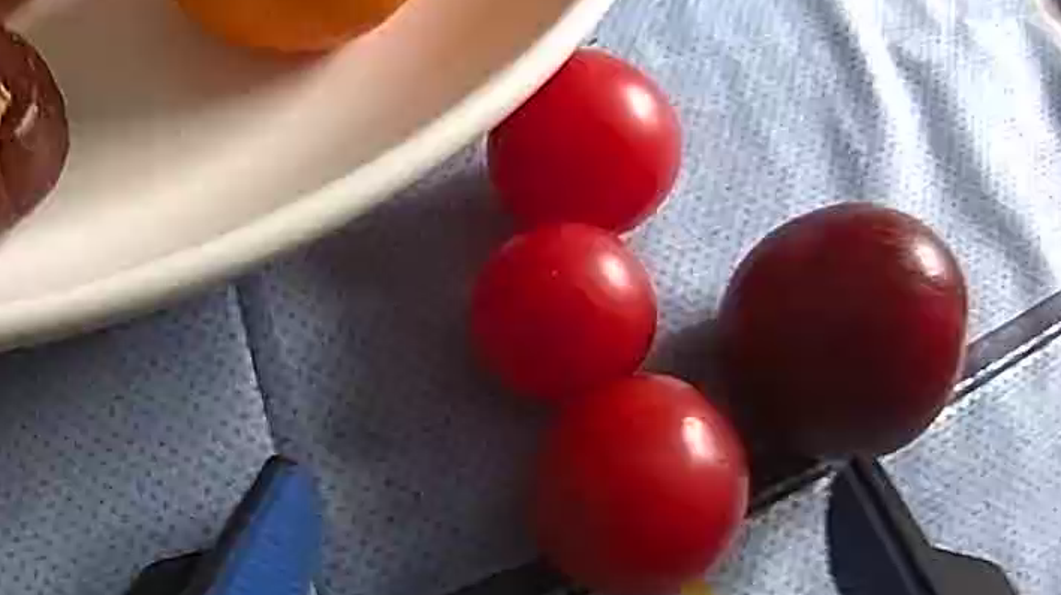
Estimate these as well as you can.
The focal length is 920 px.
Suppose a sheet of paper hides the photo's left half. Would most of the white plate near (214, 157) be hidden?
Yes.
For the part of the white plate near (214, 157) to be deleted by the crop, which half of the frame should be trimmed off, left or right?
Left.
